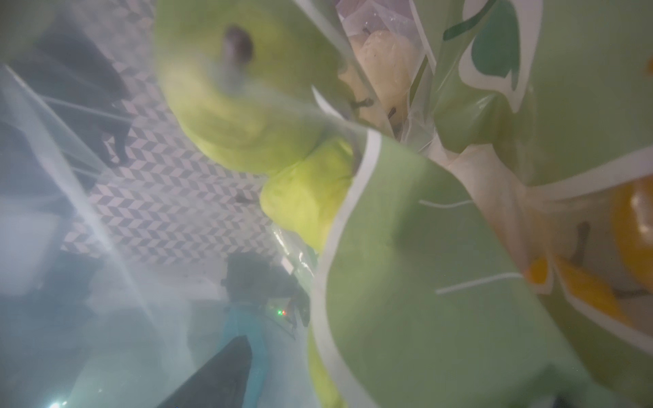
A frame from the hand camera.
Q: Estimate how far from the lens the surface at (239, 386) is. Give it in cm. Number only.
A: 7.8
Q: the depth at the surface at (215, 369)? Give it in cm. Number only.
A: 7.7
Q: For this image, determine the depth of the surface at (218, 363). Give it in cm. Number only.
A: 7.9
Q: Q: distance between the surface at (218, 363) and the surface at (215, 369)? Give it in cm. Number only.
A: 0.2
